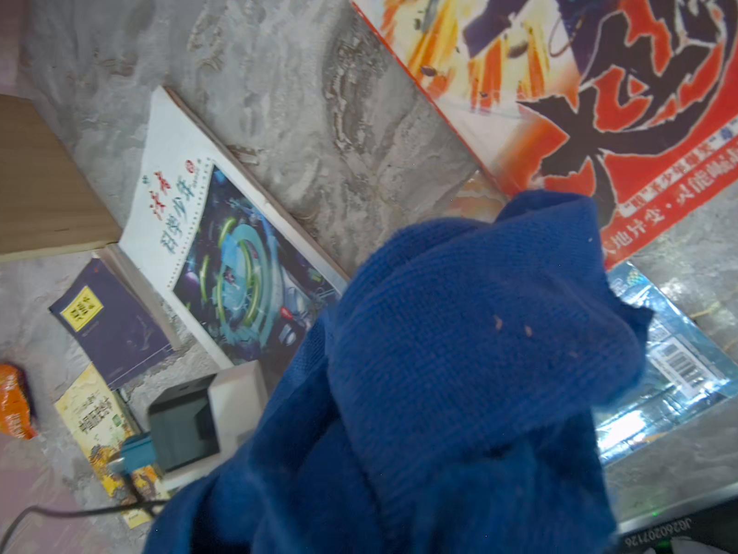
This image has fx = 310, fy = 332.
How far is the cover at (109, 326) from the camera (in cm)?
36.4
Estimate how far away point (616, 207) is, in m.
0.15
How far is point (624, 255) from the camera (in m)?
0.16
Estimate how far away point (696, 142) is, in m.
0.14
